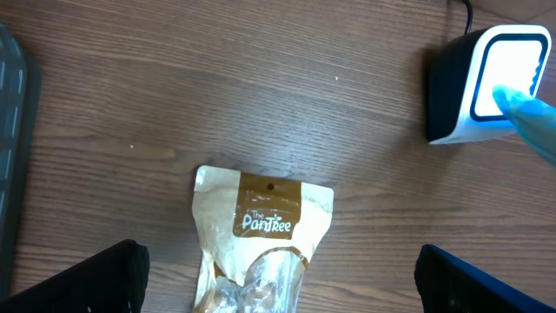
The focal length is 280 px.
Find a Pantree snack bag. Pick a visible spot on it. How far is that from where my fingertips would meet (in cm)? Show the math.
Where the fingertips would meet: at (275, 257), depth ~ 9.5 cm
Pantree snack bag: at (263, 216), depth ~ 28.5 cm
Forward = object depth - fingertip depth = 28.5 - 9.5 = 19.0 cm
Right of the fingertips ~ -1.4 cm
Down from the fingertips ~ 2.6 cm
Distance = sqrt(forward**2 + right**2 + down**2) = sqrt(19.0**2 + (-1.4)**2 + 2.6**2) = 19.2 cm
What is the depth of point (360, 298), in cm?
34.7
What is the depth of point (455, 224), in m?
0.367
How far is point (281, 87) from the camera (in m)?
0.321
